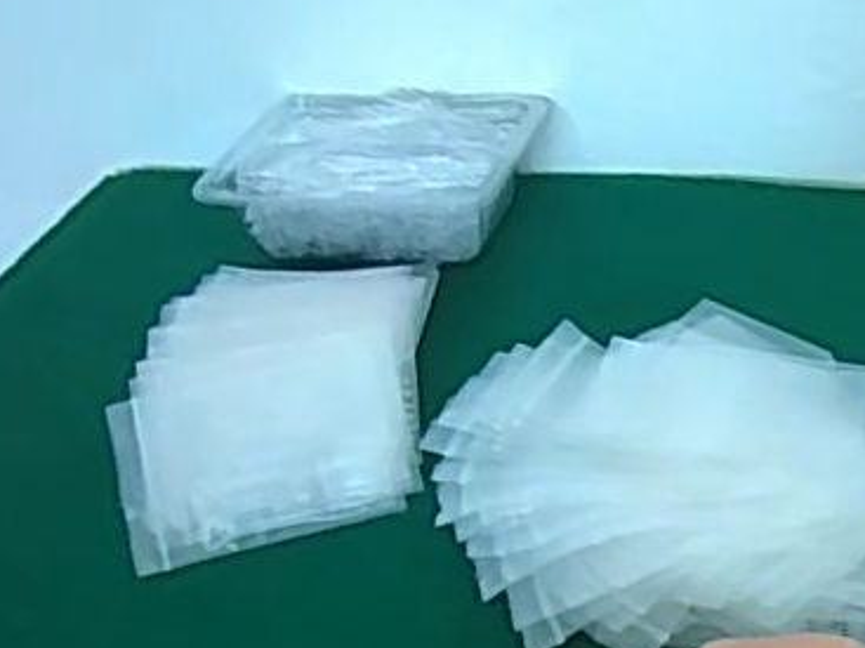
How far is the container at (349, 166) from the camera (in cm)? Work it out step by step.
Opposite edges: (195, 184), (511, 193)
Physical size ≈ 18.4 cm
Size in the image = √((511 - 195)² + (193 - 184)²) = 316 px
Focal length ≈ 1360 px
Depth = focal length × physical size / size in the image = 1360 × 18.4 / 316 = 79.2 cm
